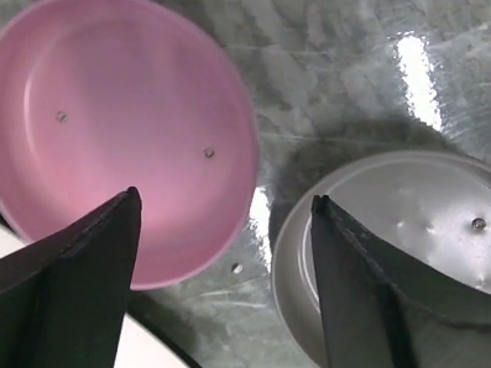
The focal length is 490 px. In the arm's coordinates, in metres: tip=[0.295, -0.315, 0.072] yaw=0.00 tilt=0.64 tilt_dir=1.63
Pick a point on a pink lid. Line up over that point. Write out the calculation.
Pink lid: at (116, 133)
Spot straight below the gripper: (234, 170)
Error right in the image ~ -0.050 m
Error up in the image ~ 0.011 m
Image right, in the arm's axes = (cos(yaw), sin(yaw)) = (cos(0.00), sin(0.00)) = (1.000, 0.000)
Image up, in the arm's axes = (-sin(yaw), cos(yaw)) = (0.000, 1.000)
Move = error right * image right + error up * image up = -0.050 * (1.000, 0.000) + 0.011 * (0.000, 1.000) = (-0.050, 0.011) m
Target = tip + move = (0.295, -0.315) + (-0.050, 0.011) = (0.245, -0.304) m
Length of the move = sqrt((-0.050)**2 + 0.011**2) = 0.051 m
Lined up before the move (within 0.02 m)? 0.051 >= 0.02, so no
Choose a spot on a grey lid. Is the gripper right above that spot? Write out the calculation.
Grey lid: at (444, 231)
Spot straight below the gripper: (234, 170)
Error right in the image ~ 0.087 m
Error up in the image ~ -0.027 m
Image right, in the arm's axes = (cos(yaw), sin(yaw)) = (cos(0.00), sin(0.00)) = (1.000, 0.000)
Image up, in the arm's axes = (-sin(yaw), cos(yaw)) = (0.000, 1.000)
Move = error right * image right + error up * image up = 0.087 * (1.000, 0.000) + (-0.027) * (0.000, 1.000) = (0.087, -0.027) m
Target = tip + move = (0.295, -0.315) + (0.087, -0.027) = (0.382, -0.342) m
Length of the move = sqrt(0.087**2 + (-0.027)**2) = 0.091 m
Lined up (within 0.02 m)? 0.091 >= 0.02, so no
